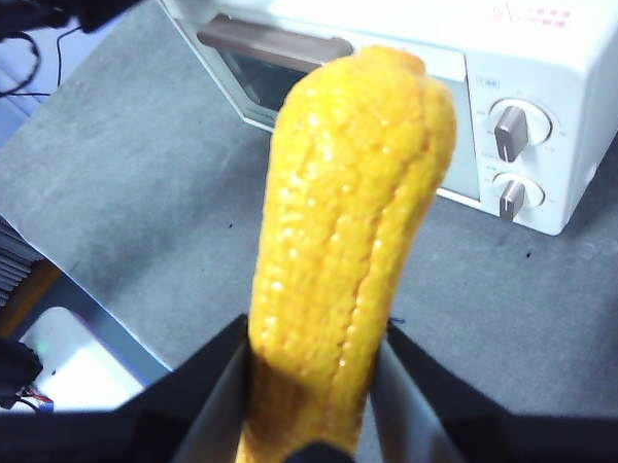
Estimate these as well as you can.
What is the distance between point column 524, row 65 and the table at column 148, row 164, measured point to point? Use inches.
20.1 in
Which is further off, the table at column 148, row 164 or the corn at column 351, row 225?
The table
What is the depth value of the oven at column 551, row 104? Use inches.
10.0 in
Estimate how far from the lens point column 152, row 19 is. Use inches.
32.4 in
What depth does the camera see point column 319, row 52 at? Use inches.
12.5 in
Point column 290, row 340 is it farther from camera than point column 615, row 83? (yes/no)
No
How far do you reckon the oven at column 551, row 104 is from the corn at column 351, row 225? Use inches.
8.5 in
